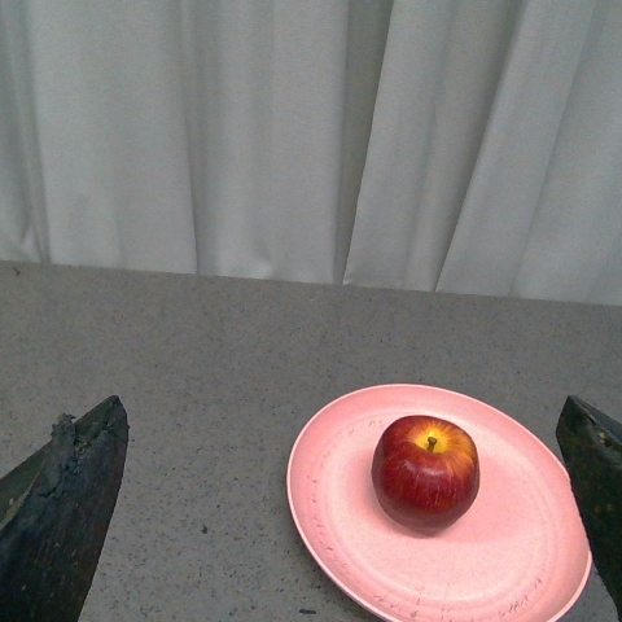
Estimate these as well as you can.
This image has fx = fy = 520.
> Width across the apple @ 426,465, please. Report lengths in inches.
To fit around the apple @ 426,465, the fingers should spread 2.9 inches.
